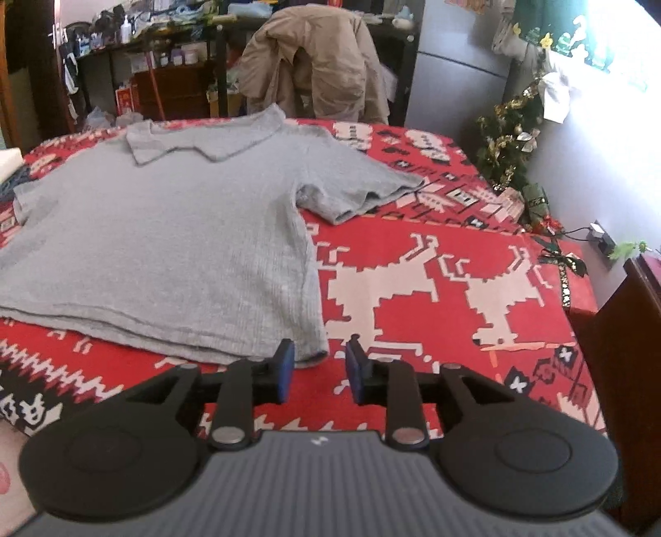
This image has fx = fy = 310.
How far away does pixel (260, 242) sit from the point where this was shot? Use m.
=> 0.25 m.
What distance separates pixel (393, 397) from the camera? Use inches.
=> 3 in.
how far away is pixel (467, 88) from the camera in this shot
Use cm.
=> 117 cm.
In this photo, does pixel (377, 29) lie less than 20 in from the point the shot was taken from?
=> Nope.
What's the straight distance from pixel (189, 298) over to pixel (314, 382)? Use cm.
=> 10 cm.
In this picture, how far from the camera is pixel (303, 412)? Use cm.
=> 16 cm.
